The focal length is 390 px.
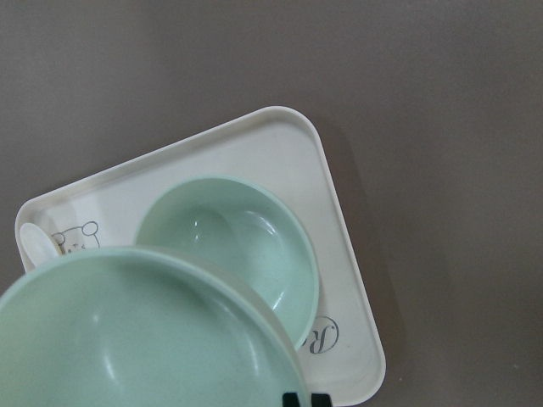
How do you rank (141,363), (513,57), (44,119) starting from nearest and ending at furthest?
1. (141,363)
2. (513,57)
3. (44,119)

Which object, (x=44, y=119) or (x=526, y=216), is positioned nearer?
(x=526, y=216)

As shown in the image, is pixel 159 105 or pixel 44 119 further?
pixel 44 119

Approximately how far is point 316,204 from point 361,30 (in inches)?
4.81

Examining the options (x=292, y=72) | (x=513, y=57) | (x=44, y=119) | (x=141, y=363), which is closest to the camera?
(x=141, y=363)

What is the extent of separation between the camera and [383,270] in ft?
0.900

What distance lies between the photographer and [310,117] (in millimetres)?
281

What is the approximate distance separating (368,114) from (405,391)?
0.643ft

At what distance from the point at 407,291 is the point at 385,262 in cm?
2.4

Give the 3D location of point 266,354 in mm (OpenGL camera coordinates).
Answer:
(-3, -75, -193)

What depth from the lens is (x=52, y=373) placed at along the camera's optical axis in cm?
18.7

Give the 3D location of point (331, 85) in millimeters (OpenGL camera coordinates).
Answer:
(41, 82, -274)

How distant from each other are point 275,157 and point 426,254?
12.5 cm

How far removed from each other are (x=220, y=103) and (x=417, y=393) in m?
0.255

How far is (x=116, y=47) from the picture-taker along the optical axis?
329 mm

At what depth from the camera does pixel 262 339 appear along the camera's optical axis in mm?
195

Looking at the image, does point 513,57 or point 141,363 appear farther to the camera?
point 513,57

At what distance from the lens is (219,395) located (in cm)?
18.9

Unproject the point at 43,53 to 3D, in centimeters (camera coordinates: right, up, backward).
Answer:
(-20.8, 13.5, -35.5)

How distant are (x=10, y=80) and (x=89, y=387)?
0.318m

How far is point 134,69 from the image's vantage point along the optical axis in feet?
1.067

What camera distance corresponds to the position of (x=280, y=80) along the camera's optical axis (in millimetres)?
285

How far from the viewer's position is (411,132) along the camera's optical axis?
0.853ft
